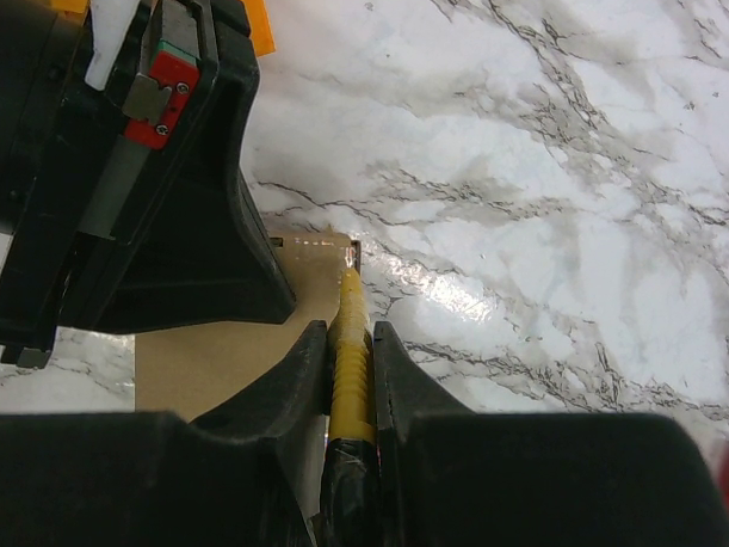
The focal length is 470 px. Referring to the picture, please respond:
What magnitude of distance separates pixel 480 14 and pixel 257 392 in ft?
0.849

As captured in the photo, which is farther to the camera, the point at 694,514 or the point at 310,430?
the point at 310,430

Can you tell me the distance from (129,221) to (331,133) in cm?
16.5

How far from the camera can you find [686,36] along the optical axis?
0.941 feet

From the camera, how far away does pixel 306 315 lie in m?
0.210

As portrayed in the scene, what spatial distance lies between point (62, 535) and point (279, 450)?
0.108 feet

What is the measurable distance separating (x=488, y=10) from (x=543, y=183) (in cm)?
10.5

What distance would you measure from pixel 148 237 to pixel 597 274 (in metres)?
0.259

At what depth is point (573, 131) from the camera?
280 mm

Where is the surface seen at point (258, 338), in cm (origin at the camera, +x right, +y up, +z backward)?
(-4.7, -2.9, -20.9)

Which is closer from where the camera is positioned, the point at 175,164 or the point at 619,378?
the point at 175,164

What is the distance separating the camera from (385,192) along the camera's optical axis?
0.265 m

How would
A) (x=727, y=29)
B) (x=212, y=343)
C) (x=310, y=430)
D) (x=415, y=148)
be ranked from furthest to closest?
(x=727, y=29) > (x=415, y=148) > (x=212, y=343) > (x=310, y=430)

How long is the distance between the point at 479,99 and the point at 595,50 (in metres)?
0.082

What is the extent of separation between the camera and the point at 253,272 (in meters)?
0.169

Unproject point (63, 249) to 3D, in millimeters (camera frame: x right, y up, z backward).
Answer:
(-69, 6, -108)

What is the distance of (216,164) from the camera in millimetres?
121

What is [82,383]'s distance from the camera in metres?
0.248

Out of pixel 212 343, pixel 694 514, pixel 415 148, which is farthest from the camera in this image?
pixel 415 148

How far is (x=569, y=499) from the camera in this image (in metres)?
0.030

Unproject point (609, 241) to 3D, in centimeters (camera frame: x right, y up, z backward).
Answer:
(15.3, 2.0, -29.0)

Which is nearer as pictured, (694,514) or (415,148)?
(694,514)

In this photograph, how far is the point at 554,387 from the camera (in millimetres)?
292
